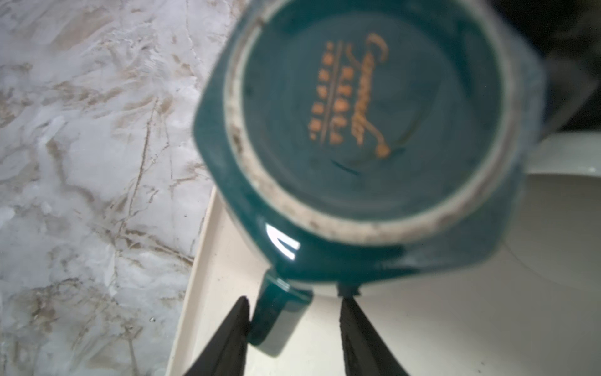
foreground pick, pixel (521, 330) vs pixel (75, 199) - Pixel (521, 330)
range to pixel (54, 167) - 7 inches
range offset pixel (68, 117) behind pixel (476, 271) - 2 inches
